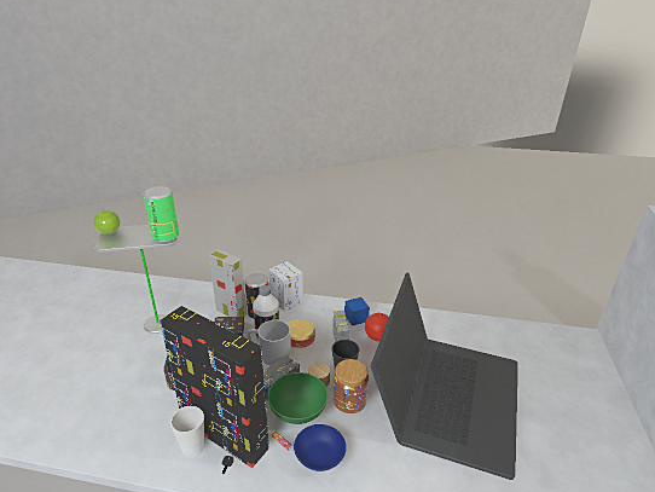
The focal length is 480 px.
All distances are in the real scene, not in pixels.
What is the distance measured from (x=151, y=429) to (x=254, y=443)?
0.858 ft

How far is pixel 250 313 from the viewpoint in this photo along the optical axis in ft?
4.405

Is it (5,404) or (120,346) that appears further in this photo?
(120,346)

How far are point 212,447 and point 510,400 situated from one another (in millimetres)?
680

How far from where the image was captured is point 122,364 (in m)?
1.188

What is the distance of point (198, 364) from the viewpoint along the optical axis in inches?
34.80

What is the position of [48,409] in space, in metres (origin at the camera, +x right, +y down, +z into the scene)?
(-0.642, 0.376, 1.063)

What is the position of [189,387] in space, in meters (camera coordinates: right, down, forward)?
(-0.281, 0.288, 0.950)

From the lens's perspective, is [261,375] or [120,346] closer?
[261,375]

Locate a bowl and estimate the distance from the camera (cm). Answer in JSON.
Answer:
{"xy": [297, 398], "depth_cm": 110.5}

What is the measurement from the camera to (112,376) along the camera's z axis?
115.3 centimetres

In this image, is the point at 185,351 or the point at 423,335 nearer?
the point at 185,351

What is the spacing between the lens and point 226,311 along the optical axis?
135.2cm

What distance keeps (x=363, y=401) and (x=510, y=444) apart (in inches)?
12.47

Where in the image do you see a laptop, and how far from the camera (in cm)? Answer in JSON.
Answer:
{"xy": [446, 393], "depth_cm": 111.9}

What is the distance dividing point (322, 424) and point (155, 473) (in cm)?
35.2

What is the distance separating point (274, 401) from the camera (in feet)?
3.524

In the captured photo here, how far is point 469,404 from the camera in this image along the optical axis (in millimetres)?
1093

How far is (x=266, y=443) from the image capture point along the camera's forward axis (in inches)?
38.30

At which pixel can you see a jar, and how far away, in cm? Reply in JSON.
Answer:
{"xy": [351, 386], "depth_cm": 102.8}

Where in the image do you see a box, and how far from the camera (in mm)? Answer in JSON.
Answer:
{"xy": [219, 382], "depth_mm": 870}
